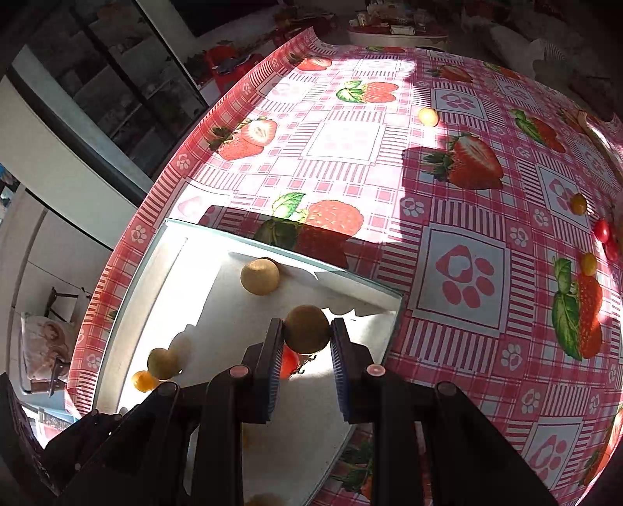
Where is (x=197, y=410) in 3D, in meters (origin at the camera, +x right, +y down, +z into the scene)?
(-0.035, 0.047, 0.062)

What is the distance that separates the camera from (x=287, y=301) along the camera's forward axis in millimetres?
161

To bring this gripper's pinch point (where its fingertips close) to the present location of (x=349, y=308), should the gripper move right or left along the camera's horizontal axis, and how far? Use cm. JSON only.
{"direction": "right", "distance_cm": 2.6}

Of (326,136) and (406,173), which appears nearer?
(406,173)

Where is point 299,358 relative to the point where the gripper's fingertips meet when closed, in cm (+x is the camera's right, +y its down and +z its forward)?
(-0.5, 1.9, 0.8)

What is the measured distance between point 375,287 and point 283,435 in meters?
0.11

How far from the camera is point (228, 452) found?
0.140 ft

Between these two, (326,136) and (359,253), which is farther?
(326,136)

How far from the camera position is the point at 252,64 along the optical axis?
4.357 ft

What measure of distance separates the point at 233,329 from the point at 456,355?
0.15 meters

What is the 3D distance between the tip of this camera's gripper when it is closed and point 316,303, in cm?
2.9

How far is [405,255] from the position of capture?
6.10 inches

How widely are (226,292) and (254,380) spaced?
116 millimetres

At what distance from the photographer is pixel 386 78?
25.8 cm

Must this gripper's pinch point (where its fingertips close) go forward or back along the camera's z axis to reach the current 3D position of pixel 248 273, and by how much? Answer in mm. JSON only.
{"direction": "forward", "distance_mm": 28}

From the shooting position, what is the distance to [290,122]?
0.848ft

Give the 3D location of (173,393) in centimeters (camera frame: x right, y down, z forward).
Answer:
(-4.3, 4.2, 6.2)

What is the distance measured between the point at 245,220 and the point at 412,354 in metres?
0.17

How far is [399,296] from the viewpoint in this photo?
11.3 cm

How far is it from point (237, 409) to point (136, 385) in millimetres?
161

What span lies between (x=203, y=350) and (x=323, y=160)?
197 mm

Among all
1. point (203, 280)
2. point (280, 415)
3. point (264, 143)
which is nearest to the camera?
point (280, 415)

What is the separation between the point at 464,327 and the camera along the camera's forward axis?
0.12 meters

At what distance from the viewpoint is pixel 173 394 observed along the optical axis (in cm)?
6.2

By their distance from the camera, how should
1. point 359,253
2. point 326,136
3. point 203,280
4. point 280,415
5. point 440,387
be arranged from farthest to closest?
point 326,136
point 203,280
point 359,253
point 280,415
point 440,387

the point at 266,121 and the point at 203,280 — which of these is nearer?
the point at 203,280

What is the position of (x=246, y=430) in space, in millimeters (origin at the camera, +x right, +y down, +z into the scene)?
(-40, 111, 131)
